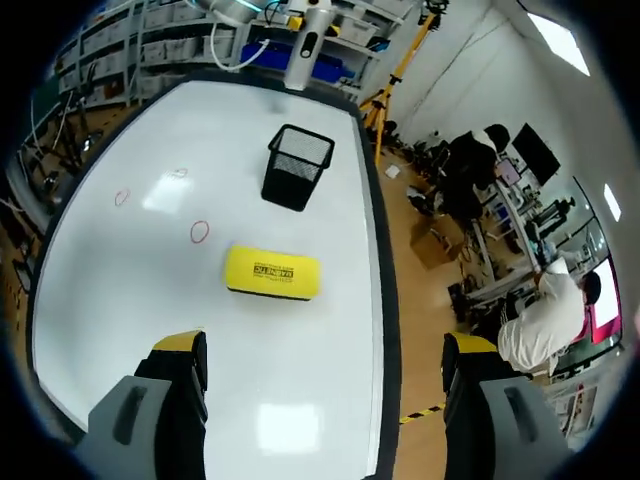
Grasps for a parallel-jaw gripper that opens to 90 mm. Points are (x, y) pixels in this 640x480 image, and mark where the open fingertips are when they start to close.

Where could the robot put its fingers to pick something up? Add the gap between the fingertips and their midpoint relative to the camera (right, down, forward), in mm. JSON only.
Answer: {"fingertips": [[267, 150], [327, 172]], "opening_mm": 90, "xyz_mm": [-38, -115, 271]}

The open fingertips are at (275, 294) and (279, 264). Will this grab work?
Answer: No

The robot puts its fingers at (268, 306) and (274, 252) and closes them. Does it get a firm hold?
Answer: Yes

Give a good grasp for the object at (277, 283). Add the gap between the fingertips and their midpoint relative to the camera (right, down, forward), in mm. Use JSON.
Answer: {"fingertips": [[265, 248], [271, 309]], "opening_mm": 78, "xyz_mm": [-70, 40, 248]}

